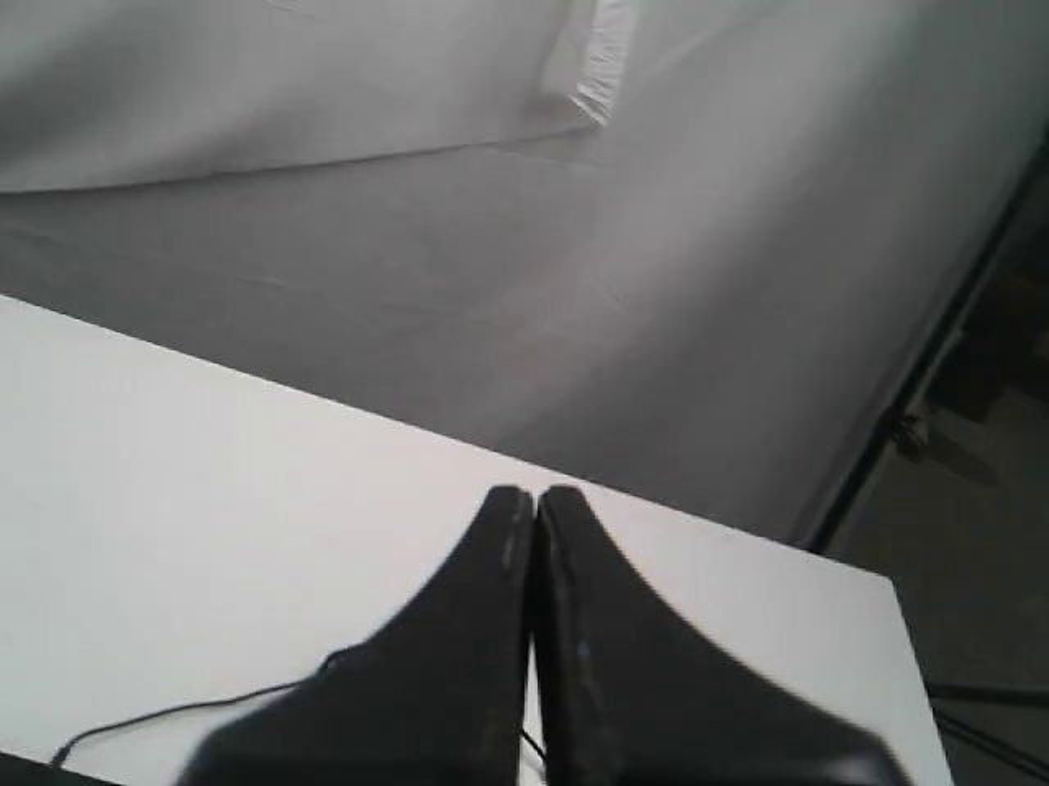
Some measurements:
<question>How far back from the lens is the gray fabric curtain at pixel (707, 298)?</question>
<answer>About 1.078 m from the camera.</answer>
